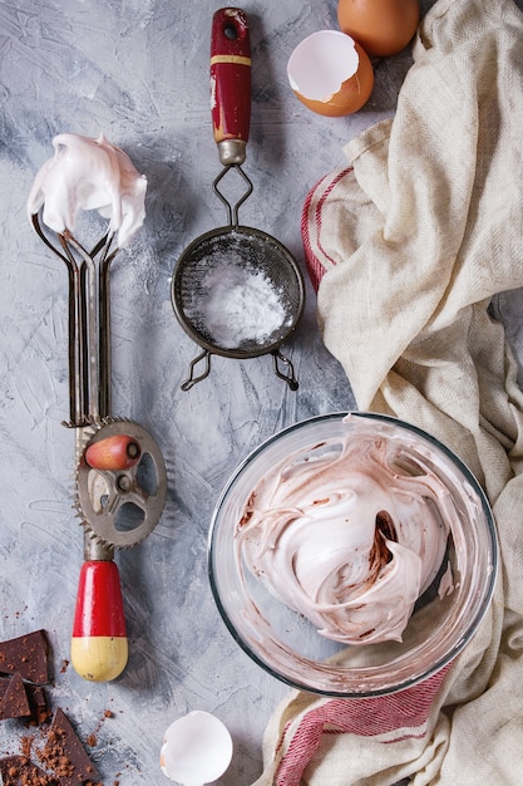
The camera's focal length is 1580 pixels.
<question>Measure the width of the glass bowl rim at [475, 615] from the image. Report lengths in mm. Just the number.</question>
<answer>167</answer>
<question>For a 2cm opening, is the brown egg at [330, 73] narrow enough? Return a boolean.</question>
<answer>False</answer>
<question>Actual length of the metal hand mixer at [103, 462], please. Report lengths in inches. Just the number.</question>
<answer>10.7</answer>
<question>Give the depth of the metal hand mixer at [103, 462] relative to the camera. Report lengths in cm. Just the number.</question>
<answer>93.9</answer>
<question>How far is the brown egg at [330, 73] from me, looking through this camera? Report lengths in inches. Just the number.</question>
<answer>37.9</answer>
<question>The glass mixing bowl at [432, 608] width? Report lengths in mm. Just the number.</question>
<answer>167</answer>
